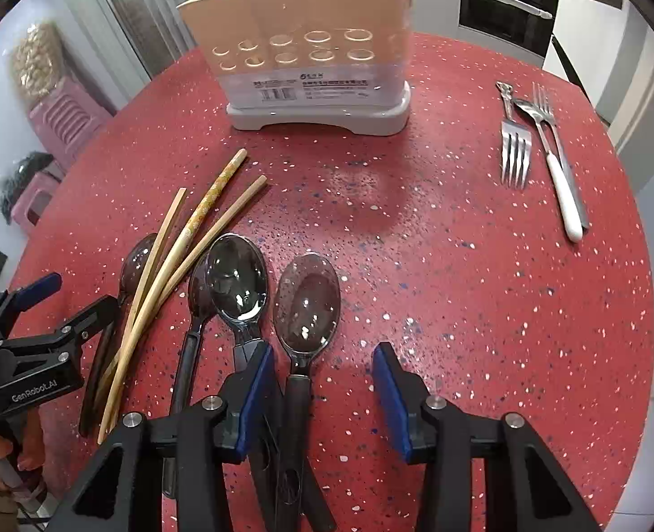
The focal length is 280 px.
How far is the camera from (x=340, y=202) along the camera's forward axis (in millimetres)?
168

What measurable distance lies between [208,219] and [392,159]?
13.4cm

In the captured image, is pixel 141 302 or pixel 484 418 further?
pixel 141 302

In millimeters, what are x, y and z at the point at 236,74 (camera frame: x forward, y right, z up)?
(164, -67, 145)

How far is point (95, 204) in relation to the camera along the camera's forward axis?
0.223 m

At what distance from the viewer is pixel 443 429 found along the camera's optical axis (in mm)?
61

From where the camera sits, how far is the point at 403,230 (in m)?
0.154

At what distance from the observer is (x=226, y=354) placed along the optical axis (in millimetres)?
136

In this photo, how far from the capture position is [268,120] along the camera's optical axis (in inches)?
7.93

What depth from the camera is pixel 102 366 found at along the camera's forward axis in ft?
0.455

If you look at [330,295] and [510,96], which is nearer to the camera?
[330,295]

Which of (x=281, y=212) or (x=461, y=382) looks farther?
(x=281, y=212)

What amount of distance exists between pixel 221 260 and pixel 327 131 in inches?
5.20

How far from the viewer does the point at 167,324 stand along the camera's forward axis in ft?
0.487

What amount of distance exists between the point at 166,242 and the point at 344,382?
143mm

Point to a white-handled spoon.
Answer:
(555, 172)

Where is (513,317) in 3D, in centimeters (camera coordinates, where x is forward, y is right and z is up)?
(12.4, 10.2, -2.7)

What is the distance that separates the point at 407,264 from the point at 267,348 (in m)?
0.085
